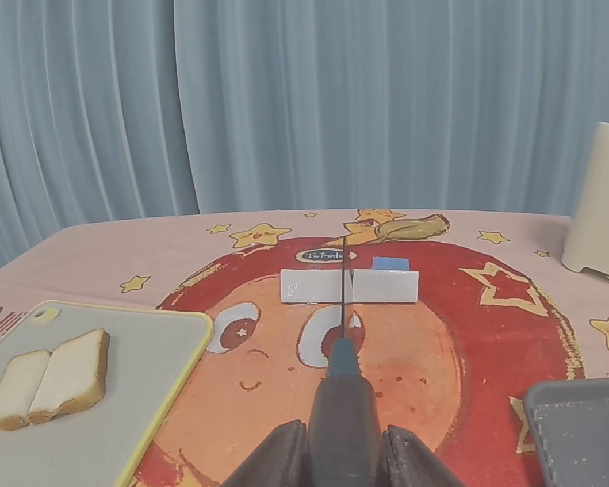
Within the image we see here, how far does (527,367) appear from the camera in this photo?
0.498 ft

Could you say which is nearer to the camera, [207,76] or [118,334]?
[118,334]

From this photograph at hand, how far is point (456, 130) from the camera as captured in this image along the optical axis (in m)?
0.788

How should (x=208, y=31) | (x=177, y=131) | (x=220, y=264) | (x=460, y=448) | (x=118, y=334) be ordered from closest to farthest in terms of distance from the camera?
(x=460, y=448), (x=118, y=334), (x=220, y=264), (x=208, y=31), (x=177, y=131)

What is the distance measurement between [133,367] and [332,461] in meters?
0.189

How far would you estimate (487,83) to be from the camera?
0.723 m

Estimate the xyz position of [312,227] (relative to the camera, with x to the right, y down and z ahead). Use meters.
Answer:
(0.011, -0.022, 0.414)

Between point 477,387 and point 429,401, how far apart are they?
3.2 centimetres

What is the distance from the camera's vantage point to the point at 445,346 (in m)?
0.184

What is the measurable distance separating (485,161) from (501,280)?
28.93 inches

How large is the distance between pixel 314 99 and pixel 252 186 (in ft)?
1.090

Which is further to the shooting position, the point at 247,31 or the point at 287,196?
the point at 287,196

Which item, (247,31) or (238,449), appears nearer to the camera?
(238,449)

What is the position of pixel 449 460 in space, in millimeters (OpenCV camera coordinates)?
(69, 106, 112)

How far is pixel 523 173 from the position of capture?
2.616 ft

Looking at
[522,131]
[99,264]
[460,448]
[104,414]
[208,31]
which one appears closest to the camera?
[460,448]

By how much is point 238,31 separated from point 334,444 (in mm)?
1006

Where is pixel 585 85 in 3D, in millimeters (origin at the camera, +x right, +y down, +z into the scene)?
(824, -518, 615)

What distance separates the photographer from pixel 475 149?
80.7cm

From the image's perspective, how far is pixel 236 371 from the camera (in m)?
0.189

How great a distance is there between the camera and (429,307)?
0.226 meters

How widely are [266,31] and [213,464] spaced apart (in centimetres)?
101.5

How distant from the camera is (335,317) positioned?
229 mm
